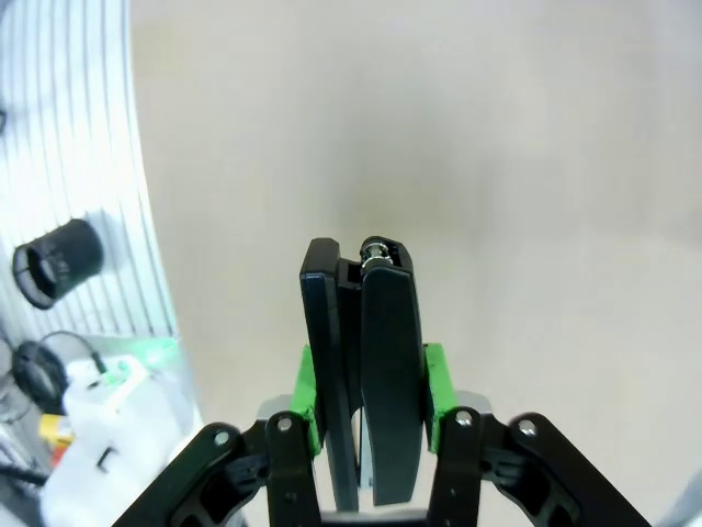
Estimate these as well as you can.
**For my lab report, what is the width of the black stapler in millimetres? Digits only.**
33

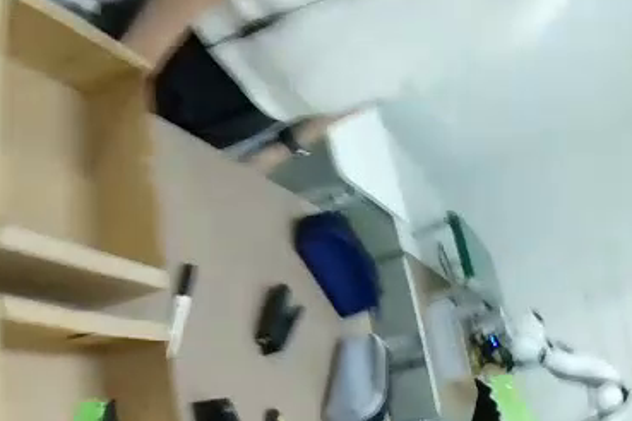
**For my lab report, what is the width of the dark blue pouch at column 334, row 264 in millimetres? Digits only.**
109

